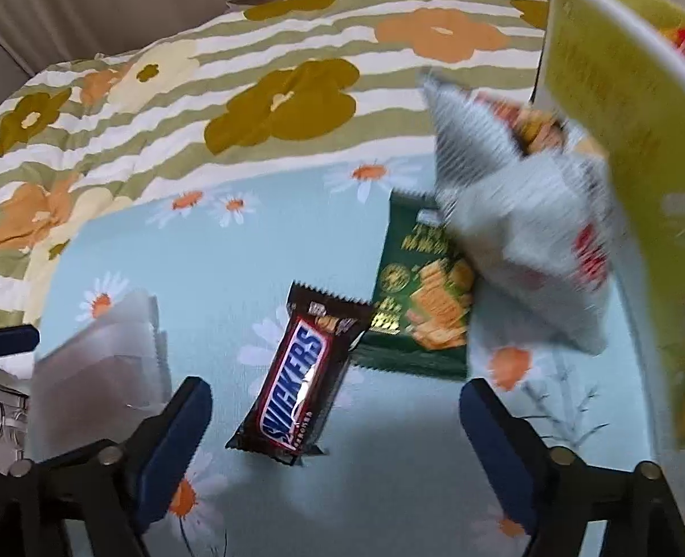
Operator: How far from the camera would you say the grey-white bag located at (521, 219) is? A rough figure will do. Write numbers in words.
Robot: eight centimetres
Operator: Let me know the depth of the point at (117, 179). A rough figure will do. Write numbers in words.
Robot: fifty-three centimetres
Operator: How much distance lies between the grey-white bag located at (521, 219) and the green cracker packet located at (419, 299), point to point? A rough figure will do. Write numbers in words.
Robot: eight centimetres
Operator: Pick the farther one: the point at (433, 470) or the green cracker packet located at (419, 299).
Robot: the green cracker packet located at (419, 299)
Operator: Measure the point at (82, 136) to the point at (349, 503), straight line. A rough figure will do. Write numbers in words.
Robot: ninety-six centimetres
